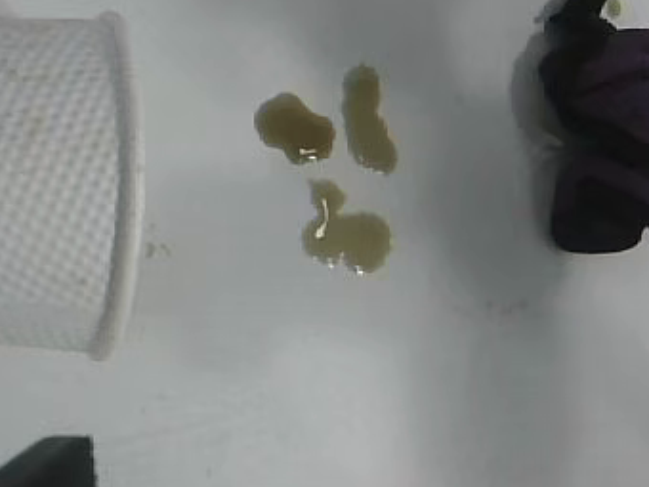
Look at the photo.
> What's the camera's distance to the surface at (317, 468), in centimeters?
33.9 centimeters
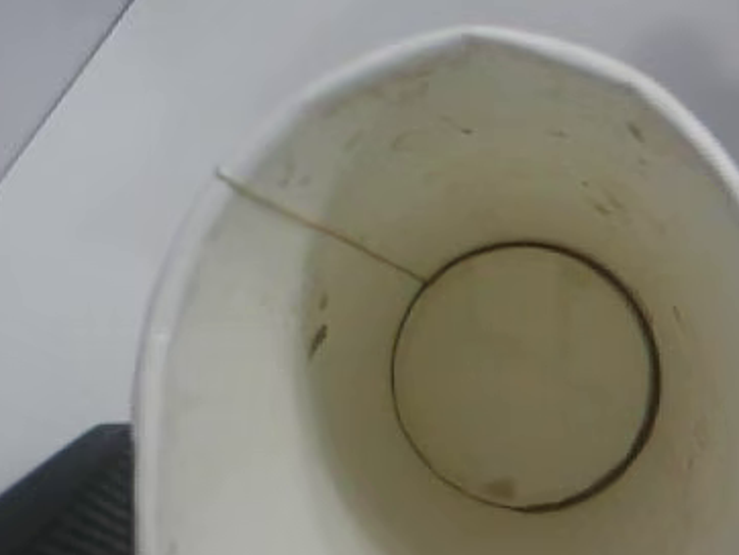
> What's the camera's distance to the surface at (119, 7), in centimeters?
45.2 centimeters
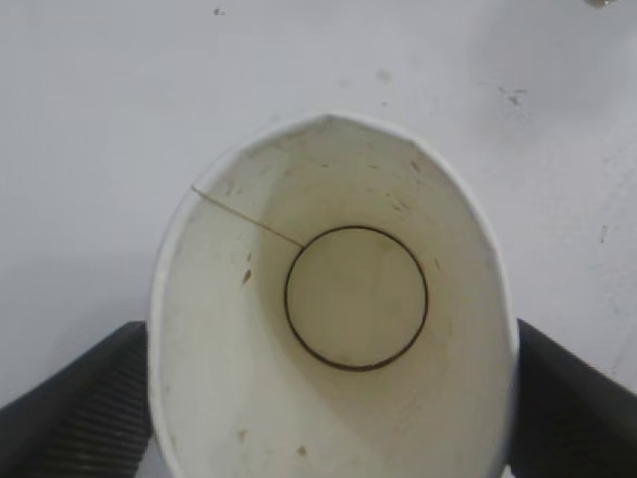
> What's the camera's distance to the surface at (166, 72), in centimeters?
28.3 centimeters
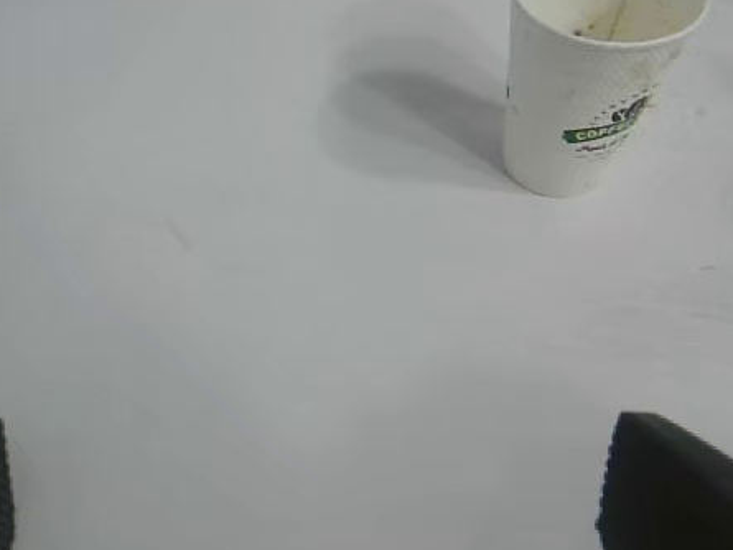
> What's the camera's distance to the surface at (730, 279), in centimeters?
44.4 centimeters
